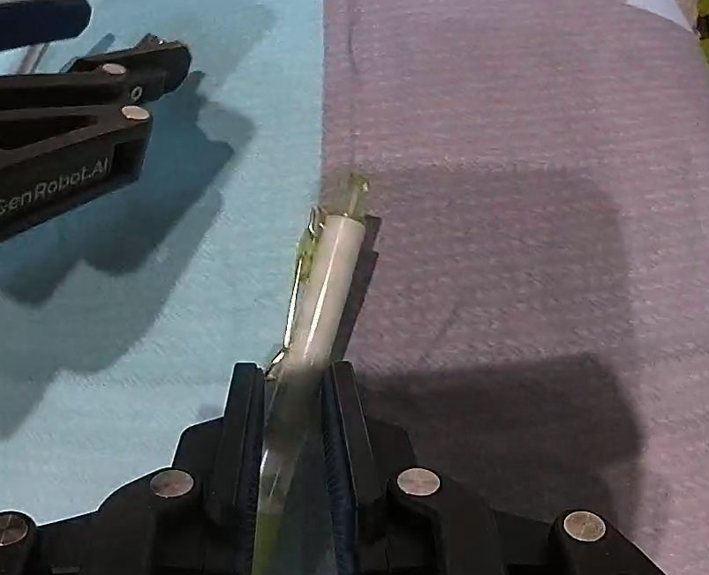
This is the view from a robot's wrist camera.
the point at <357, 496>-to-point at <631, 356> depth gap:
59 millimeters.
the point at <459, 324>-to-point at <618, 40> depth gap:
30 millimeters.
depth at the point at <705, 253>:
147 millimeters.
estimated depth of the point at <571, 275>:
148 millimeters.
